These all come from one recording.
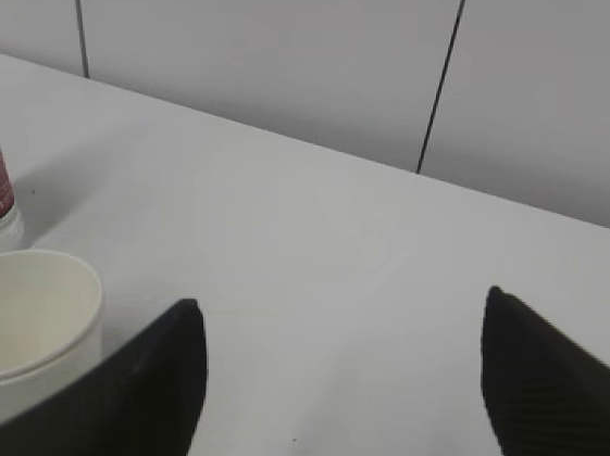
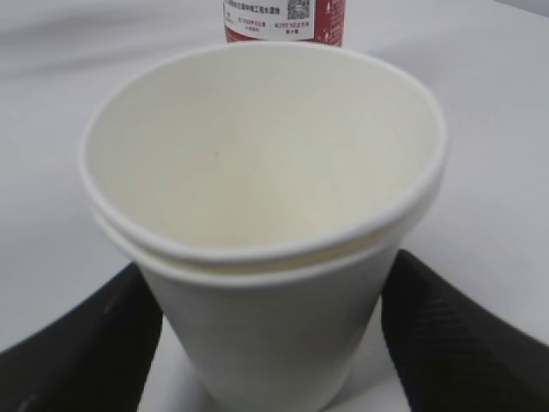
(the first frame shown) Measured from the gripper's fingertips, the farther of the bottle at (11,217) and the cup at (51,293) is the bottle.
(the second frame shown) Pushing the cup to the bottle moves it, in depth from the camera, farther
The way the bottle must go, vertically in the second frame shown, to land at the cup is down.
